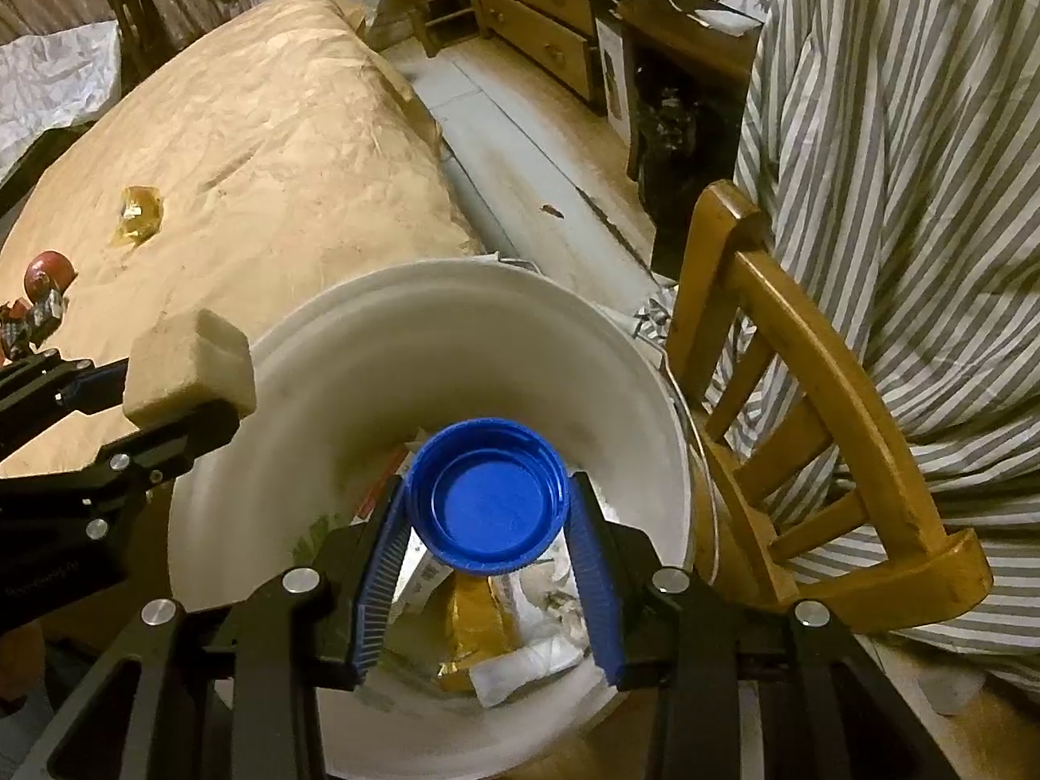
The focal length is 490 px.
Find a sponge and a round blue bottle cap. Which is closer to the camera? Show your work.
Sponge: pixel (189, 364), depth ~ 14.5 cm
Round blue bottle cap: pixel (490, 496), depth ~ 12.0 cm
Depths: 12.0 < 14.5
Answer: round blue bottle cap
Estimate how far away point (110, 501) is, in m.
0.112
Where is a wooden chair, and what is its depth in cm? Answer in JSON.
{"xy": [807, 379], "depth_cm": 22.5}
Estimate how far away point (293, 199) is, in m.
0.367
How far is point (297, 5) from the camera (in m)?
0.836
